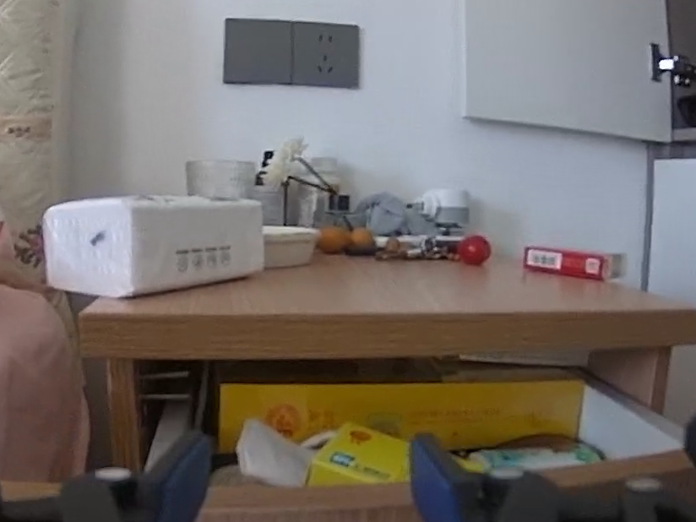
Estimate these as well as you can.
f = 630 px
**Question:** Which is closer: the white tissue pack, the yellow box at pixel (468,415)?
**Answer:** The white tissue pack

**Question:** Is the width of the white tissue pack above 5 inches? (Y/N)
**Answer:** N

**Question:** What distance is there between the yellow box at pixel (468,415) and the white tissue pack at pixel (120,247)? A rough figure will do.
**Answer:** 10 inches

